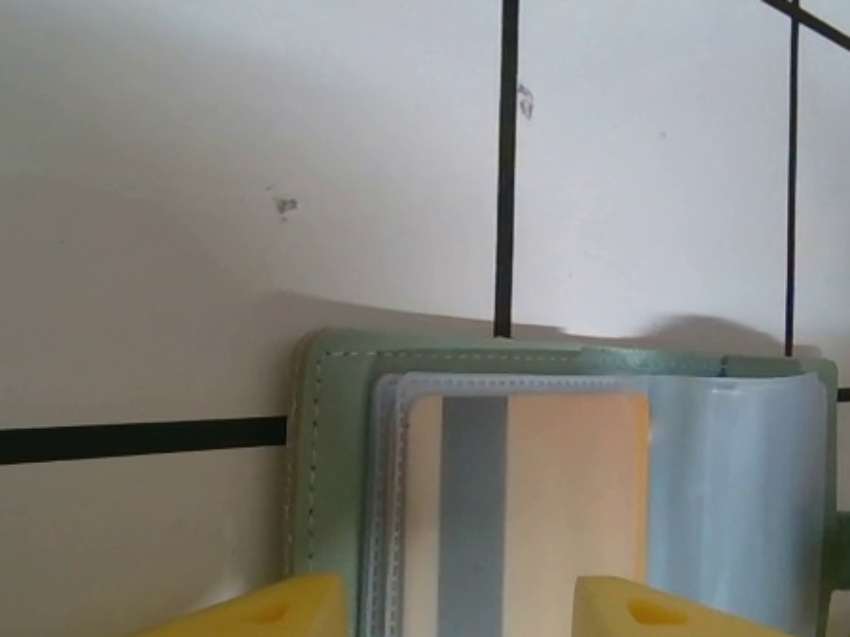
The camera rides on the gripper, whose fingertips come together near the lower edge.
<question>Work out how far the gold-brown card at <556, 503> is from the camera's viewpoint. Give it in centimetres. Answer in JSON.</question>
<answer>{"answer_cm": 12.3}</answer>
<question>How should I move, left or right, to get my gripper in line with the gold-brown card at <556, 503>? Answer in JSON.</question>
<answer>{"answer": "right"}</answer>
